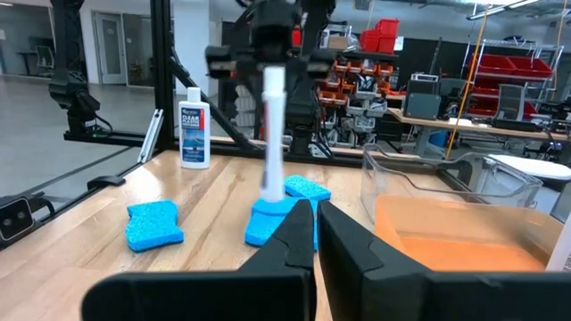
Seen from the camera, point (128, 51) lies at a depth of 408.6 cm.
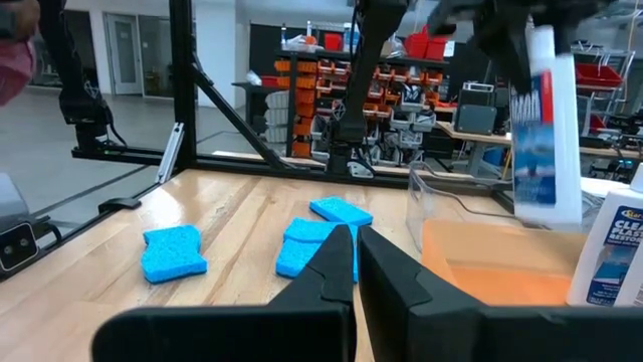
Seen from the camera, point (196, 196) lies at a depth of 61.7 cm.
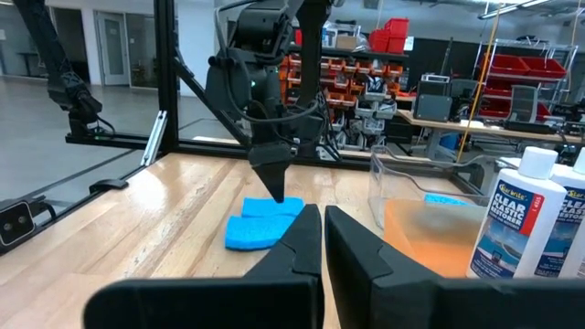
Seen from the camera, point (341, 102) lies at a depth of 213.9 cm.
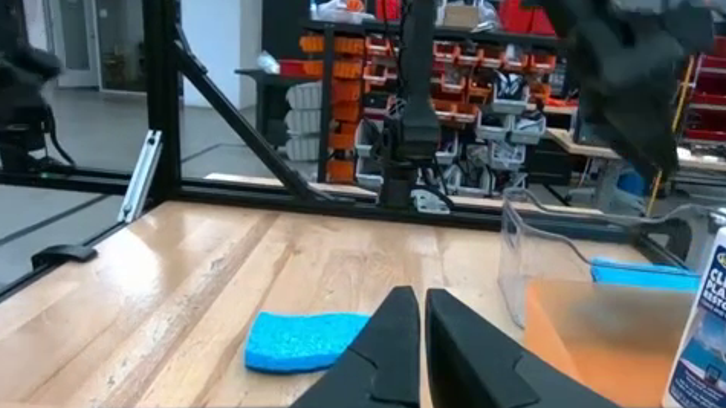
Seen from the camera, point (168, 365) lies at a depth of 37.9 cm.
